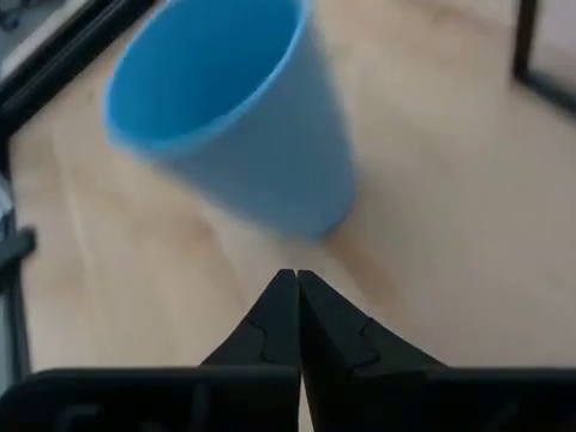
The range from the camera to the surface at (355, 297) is 17.2 centimetres.
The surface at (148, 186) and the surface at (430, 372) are 25.1 centimetres apart.
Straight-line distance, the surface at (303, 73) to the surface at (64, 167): 28.1 centimetres.
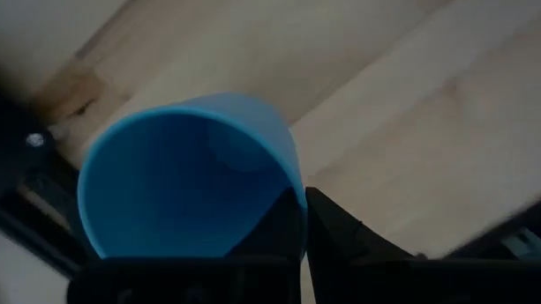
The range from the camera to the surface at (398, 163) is 24.3 centimetres.
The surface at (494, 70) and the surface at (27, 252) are 42.6 centimetres apart.
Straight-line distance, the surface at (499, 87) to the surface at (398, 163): 9.7 centimetres.
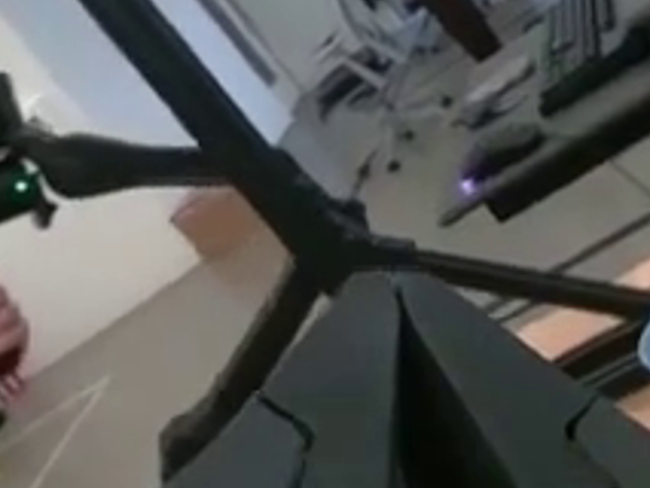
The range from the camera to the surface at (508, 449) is 7.0 centimetres.
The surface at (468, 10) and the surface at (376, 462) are 453.4 centimetres apart.
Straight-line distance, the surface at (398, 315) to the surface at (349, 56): 543.4 centimetres.
